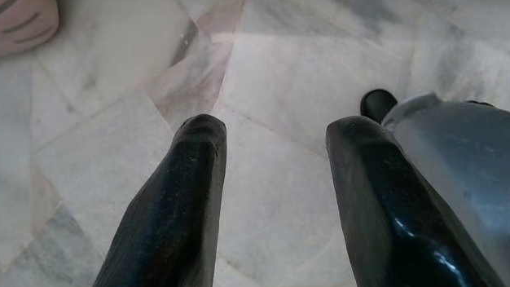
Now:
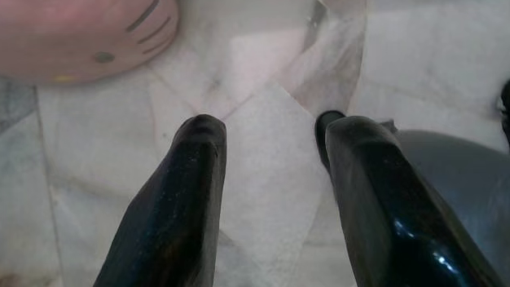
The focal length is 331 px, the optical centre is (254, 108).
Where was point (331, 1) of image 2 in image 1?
[204, 23]
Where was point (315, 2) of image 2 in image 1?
[190, 21]
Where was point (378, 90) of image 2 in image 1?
[232, 113]
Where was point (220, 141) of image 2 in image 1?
on the gripper
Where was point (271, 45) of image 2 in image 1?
[145, 55]
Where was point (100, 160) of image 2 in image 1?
out of view
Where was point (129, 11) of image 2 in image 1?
out of view
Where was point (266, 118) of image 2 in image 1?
[130, 122]
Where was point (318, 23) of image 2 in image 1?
[189, 41]
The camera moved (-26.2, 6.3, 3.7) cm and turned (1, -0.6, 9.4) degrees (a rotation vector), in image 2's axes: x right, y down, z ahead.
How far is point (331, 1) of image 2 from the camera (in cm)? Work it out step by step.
Match in image 1: (204, 23)
Lens distortion: small
Without the rotation = (204, 23) rotated by (-1, 0.6, -9.4) degrees = (195, 38)
Parallax in x = 195 - 331 = -136 px
Pixels from centre = 195 - 254 = -59 px
Depth = (focal length · move right - pixels from centre · move ahead) / parallax = (331 · (-26.2) - (-59) · 3.7) / (-136) = (-8672.2 - (-218.3)) / (-136) = -8453.9 / (-136) = 62.2 cm
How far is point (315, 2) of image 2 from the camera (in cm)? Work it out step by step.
Match in image 1: (190, 21)
Lens distortion: small
Without the rotation = (190, 21) rotated by (-1, 0.6, -9.4) degrees = (181, 39)
Parallax in x = 181 - 315 = -134 px
Pixels from centre = 181 - 254 = -73 px
Depth = (focal length · move right - pixels from centre · move ahead) / parallax = (331 · (-26.2) - (-73) · 3.7) / (-134) = (-8672.2 - (-270.1)) / (-134) = -8402.1 / (-134) = 62.7 cm
